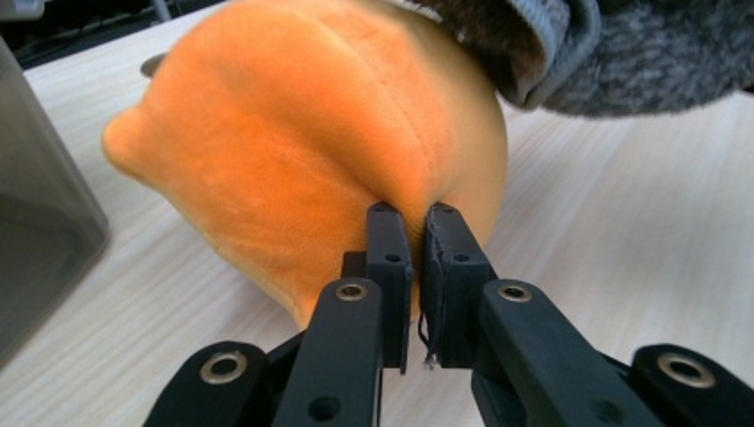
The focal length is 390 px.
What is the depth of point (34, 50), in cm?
169.5
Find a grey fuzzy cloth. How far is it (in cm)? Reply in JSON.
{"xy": [593, 57], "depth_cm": 12.1}
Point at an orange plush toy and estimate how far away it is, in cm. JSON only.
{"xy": [317, 109], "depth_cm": 8.9}
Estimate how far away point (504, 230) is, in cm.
20.4
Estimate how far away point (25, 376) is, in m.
0.153
